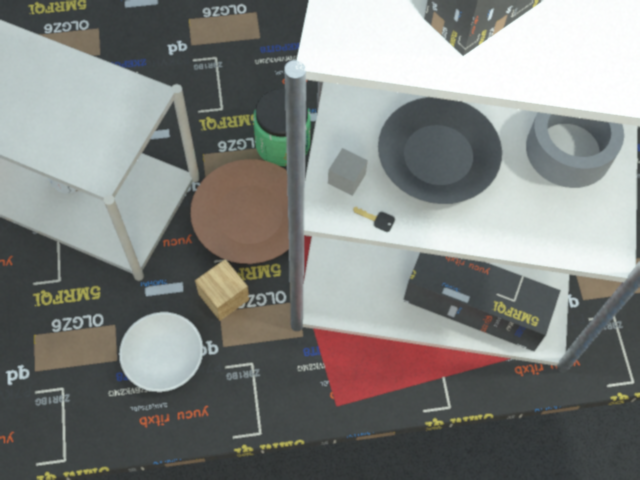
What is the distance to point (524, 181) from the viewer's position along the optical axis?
1145 millimetres

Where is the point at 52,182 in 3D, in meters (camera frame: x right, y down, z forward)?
(-0.414, -0.089, 1.458)

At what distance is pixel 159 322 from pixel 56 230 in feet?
0.75

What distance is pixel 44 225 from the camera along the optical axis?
146.3 cm

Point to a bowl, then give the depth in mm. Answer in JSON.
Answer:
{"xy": [161, 351], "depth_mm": 1388}

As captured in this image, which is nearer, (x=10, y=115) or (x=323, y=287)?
(x=10, y=115)

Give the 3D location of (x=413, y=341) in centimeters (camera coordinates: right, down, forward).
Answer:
(13.8, 15.0, 139.7)

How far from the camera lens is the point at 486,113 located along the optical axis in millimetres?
1186

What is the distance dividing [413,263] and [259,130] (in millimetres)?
314

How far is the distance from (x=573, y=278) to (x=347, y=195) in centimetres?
49.5

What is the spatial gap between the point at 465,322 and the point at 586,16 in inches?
24.88

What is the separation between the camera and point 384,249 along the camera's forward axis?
145.5 cm

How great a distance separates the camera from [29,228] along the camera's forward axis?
146.9cm

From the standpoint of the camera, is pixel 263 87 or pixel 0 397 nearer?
pixel 0 397

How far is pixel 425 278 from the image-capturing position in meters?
1.35

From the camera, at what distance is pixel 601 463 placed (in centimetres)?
225.9

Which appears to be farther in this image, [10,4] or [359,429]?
[10,4]

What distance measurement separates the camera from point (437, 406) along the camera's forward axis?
136.5 centimetres

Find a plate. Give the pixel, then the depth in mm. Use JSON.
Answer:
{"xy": [440, 150], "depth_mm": 1157}
